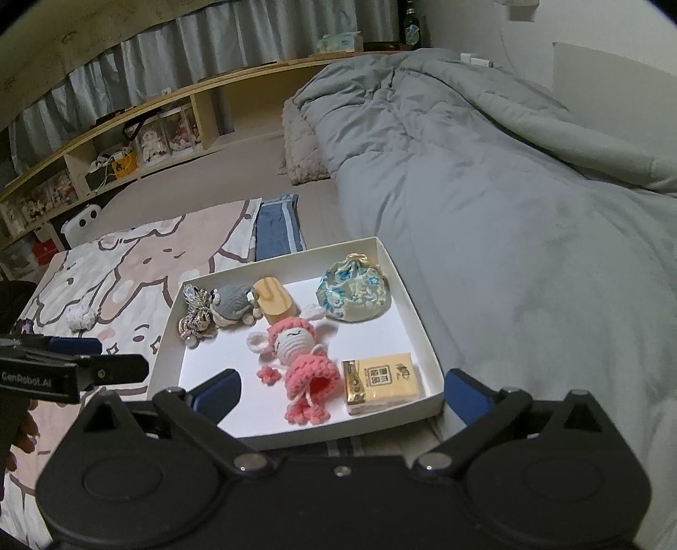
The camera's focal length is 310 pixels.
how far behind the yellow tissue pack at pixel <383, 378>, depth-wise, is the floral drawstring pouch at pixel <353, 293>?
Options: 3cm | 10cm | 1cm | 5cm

10cm

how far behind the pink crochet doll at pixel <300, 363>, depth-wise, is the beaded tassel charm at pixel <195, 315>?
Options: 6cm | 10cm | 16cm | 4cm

10cm

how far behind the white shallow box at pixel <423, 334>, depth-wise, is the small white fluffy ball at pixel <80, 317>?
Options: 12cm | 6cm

12cm

